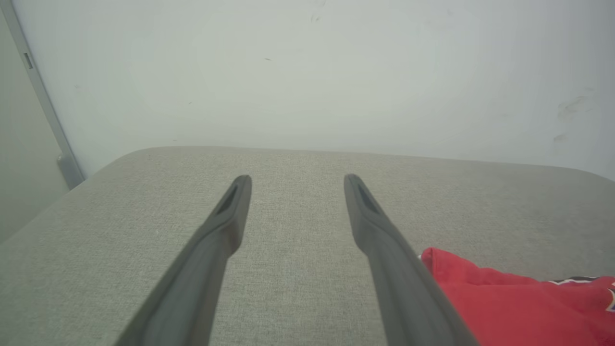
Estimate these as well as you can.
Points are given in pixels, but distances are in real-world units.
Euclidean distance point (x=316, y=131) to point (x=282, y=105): 11.5 centimeters.
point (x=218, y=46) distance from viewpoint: 56.7 centimeters.
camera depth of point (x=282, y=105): 63.1 centimeters.
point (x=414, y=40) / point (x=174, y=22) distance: 56.8 centimeters.
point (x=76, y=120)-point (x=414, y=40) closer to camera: Point (x=414, y=40).
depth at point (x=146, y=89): 62.2 centimeters.
